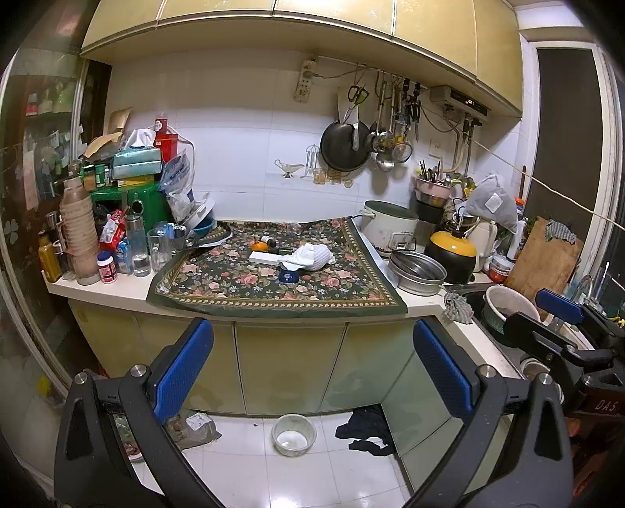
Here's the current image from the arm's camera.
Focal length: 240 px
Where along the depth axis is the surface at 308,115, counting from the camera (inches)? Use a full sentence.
The distance between the lens and the surface at 308,115 is 33.8 in.
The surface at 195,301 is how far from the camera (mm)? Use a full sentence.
The distance between the lens and the surface at 195,301 is 549 mm.
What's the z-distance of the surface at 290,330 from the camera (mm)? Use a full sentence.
In camera coordinates, the surface at 290,330 has a depth of 636 mm.
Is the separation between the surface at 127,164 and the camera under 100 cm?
Yes.
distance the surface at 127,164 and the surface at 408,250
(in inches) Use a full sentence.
The surface at 408,250 lies at a distance from the surface at 127,164 of about 42.4 in.
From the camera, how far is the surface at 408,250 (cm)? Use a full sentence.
The surface at 408,250 has a depth from the camera of 88.3 cm.
